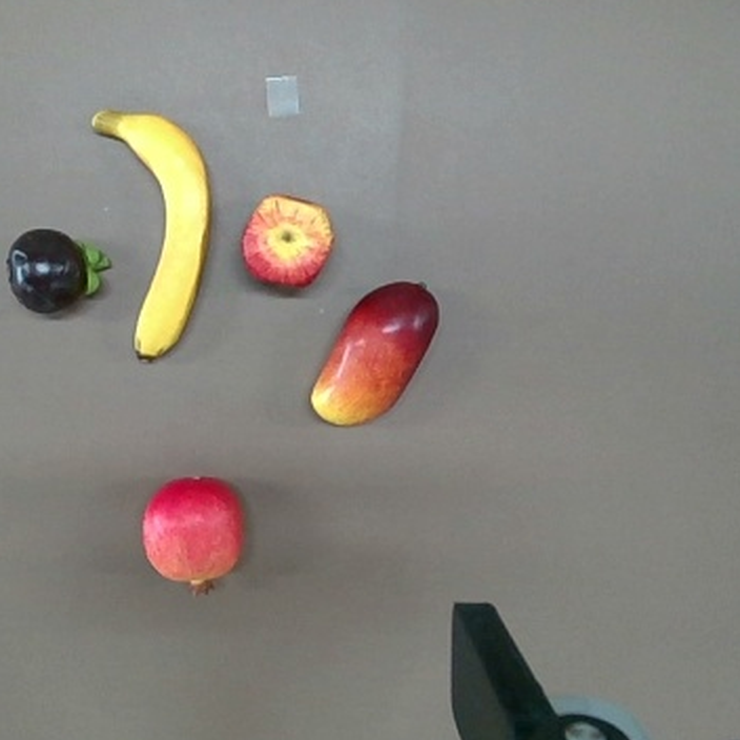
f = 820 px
So how long's the dark-red-and-yellow fruit @ column 385, row 335, in centimeters? Digits only.
11.8
4.7 centimeters: is the dark-red-and-yellow fruit @ column 385, row 335 wider than that?
yes
What's the depth of the dark-red-and-yellow fruit @ column 385, row 335 in this frame, in centimeters? Digits only.
58.6
What is the distance between the camera and the banana @ column 158, row 141, in centimeters? Digits only.
60.3
